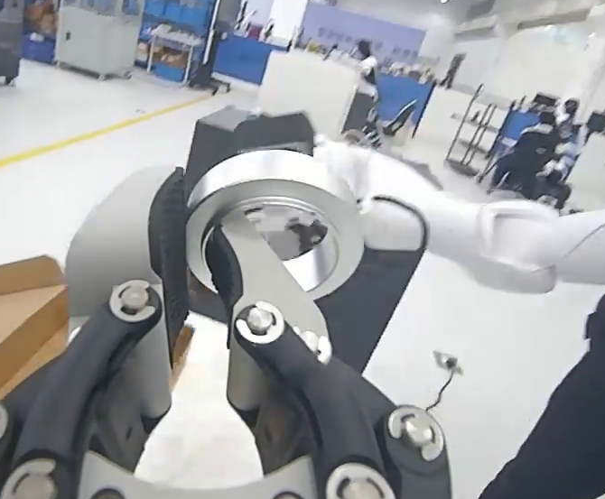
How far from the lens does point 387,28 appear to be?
23.308ft

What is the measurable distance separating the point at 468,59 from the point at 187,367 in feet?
26.25

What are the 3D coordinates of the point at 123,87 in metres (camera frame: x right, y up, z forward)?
(-2.394, 2.208, 5.396)

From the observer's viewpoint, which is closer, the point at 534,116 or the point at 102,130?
the point at 102,130

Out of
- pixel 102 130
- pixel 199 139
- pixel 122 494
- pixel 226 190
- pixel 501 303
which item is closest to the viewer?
pixel 122 494

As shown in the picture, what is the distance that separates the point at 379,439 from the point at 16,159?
3.31 m

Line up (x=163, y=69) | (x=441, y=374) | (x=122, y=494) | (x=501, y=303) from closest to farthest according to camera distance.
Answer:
(x=122, y=494), (x=441, y=374), (x=501, y=303), (x=163, y=69)

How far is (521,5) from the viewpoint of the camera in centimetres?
730.0

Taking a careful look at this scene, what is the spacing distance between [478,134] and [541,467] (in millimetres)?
6356

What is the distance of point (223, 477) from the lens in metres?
0.54

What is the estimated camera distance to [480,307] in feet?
10.09

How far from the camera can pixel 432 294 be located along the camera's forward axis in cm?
297.8

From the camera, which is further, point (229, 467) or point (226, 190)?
point (229, 467)

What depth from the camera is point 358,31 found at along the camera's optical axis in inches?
278.66

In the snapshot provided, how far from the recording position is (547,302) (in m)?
3.56

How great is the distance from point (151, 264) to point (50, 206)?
2627mm

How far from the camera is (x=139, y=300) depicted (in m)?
0.08

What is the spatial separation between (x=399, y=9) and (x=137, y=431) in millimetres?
8507

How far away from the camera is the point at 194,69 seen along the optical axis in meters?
6.21

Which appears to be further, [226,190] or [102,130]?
[102,130]

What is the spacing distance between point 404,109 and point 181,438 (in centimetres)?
628.1

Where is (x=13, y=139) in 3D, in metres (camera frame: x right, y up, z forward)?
(-2.218, 0.845, 2.896)

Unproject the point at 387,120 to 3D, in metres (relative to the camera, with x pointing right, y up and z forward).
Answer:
(1.175, 1.797, 6.281)
